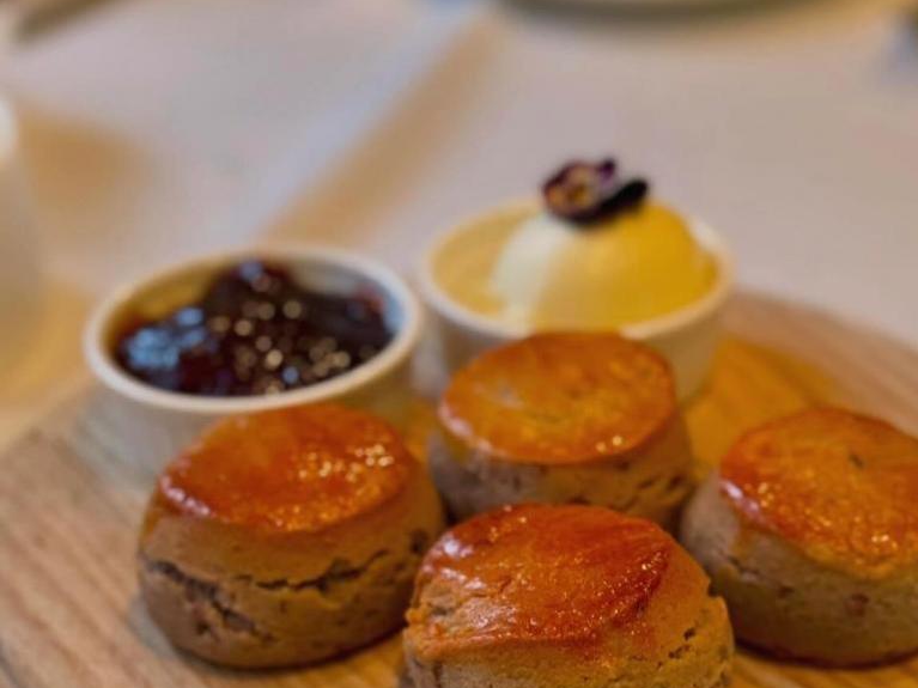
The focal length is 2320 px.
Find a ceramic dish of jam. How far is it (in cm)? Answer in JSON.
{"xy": [250, 340], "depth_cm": 48.3}
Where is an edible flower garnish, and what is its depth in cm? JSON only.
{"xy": [591, 192], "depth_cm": 49.2}
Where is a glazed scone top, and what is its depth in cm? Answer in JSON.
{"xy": [543, 577], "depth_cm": 40.0}
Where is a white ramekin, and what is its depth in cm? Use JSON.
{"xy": [189, 414], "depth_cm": 46.4}
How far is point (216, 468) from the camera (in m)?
0.428
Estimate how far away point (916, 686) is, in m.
0.423
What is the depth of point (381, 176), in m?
0.617
